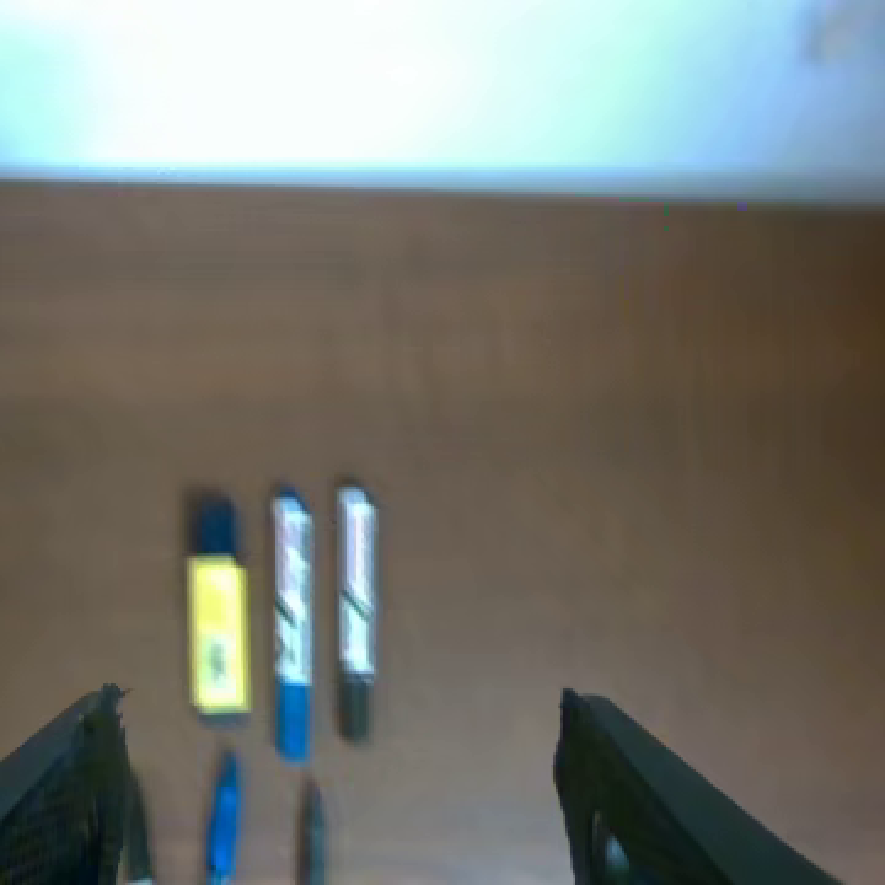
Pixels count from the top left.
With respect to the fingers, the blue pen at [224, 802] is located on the left.
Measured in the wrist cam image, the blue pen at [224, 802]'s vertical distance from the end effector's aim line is 260 mm down.
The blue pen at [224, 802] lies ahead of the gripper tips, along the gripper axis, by 216 mm.
